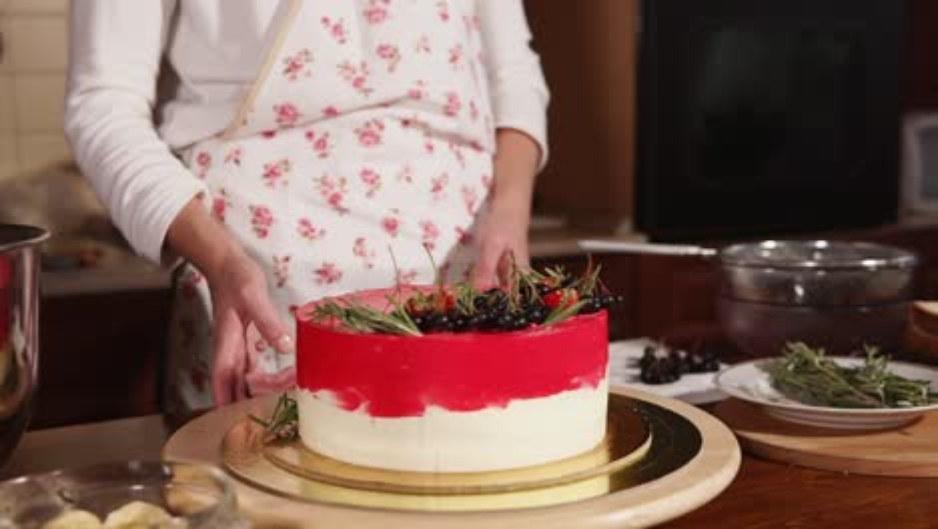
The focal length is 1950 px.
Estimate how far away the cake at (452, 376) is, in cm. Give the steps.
Endpoints: (296, 384), (608, 395)
Actual size ≈ 19.4 cm
Apparent size = √((608 - 296)² + (395 - 384)²) = 312 px
Depth = focal length × actual size / apparent size = 1950 × 19.4 / 312 = 121.2 cm
